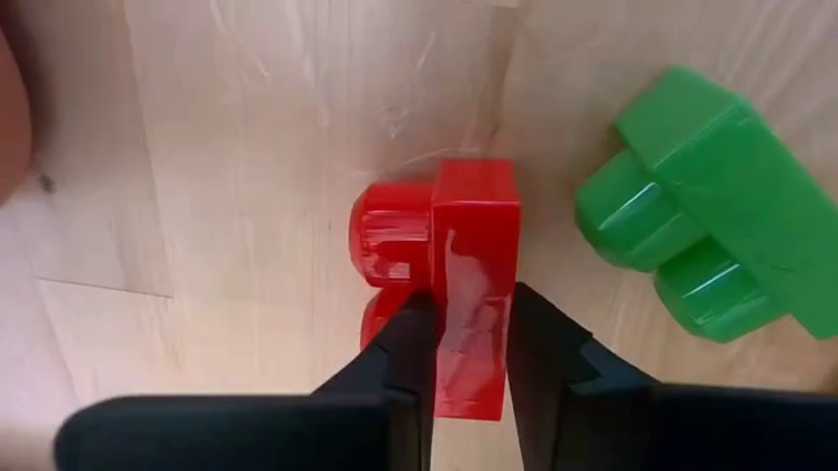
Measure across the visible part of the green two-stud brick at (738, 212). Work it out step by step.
Real size ≈ 4.1 cm
Endpoints: (663, 300), (790, 154)
Size in pixels = sqrt((790 - 663)^2 + (300 - 154)^2) = 194 px
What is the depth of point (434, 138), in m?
0.107
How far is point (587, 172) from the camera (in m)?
0.109
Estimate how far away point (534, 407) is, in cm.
7.0
